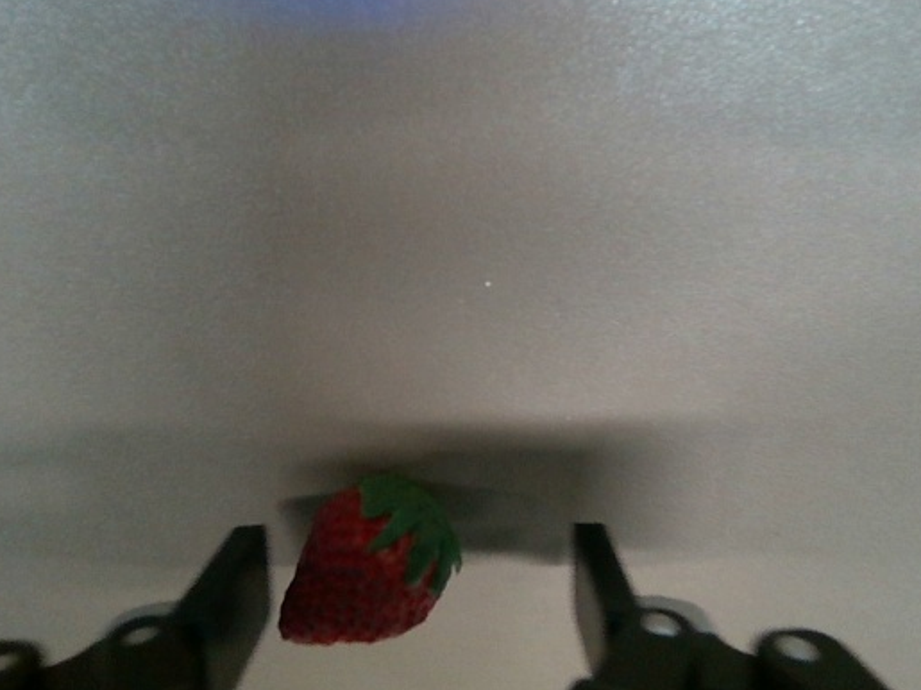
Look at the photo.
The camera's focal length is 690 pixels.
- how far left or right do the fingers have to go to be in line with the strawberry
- left by 0.006m
